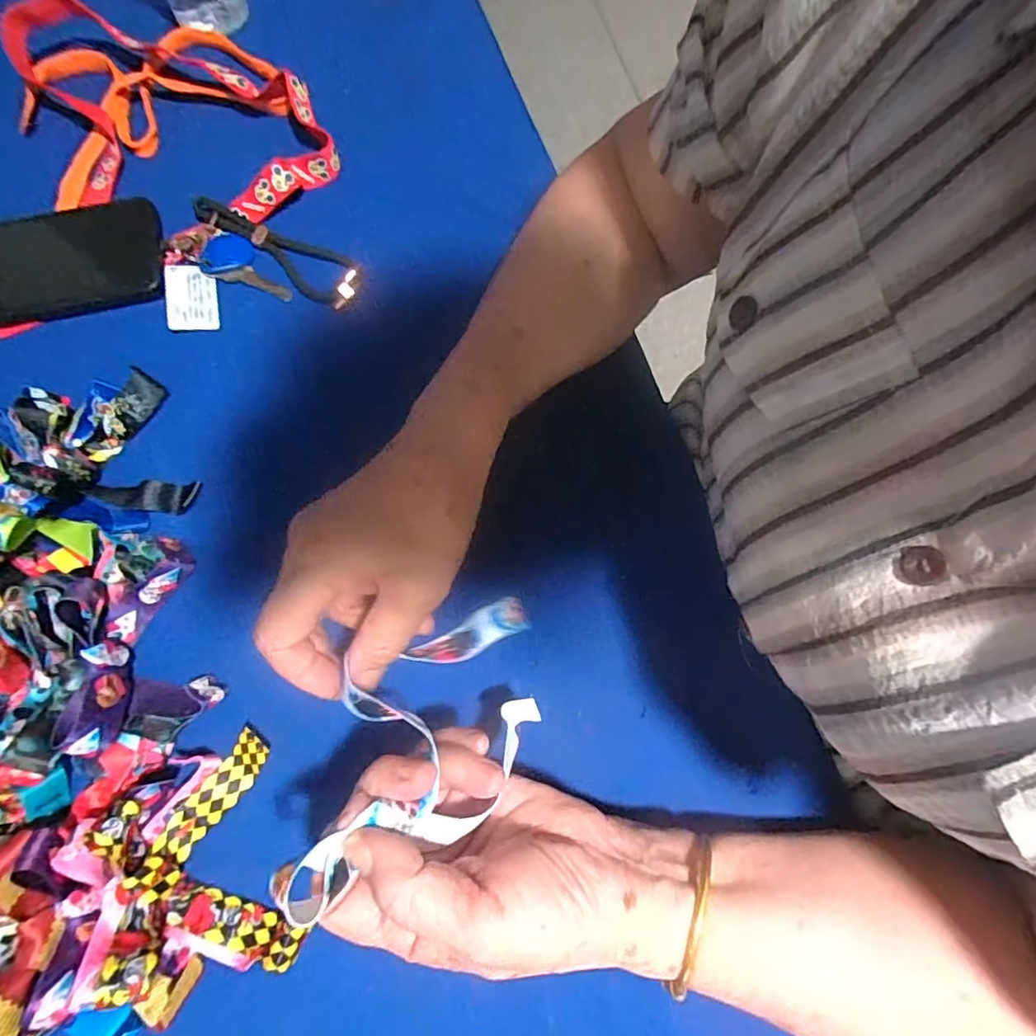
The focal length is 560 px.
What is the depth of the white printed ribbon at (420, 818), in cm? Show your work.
Endpoints: (518, 600), (294, 928)
Real size ~ 19.2 cm
Size in pixels = sqrt((518 - 294)**2 + (928 - 600)**2) = 397 px
Depth = focal length * real size / size in pixels = 560 * 19.2 / 397 = 27.1 cm
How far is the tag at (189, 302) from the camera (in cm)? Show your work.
Endpoints: (191, 265), (191, 331)
Real size ~ 4.5 cm
Size in pixels = 331 - 265 = 66 px
Depth = focal length * real size / size in pixels = 560 * 4.5 / 66 = 38.2 cm
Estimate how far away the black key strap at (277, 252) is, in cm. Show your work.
Endpoints: (195, 214), (359, 285)
Real size ~ 12.3 cm
Size in pixels = sqrt((359 - 195)**2 + (285 - 214)**2) = 179 px
Depth = focal length * real size / size in pixels = 560 * 12.3 / 179 = 38.5 cm
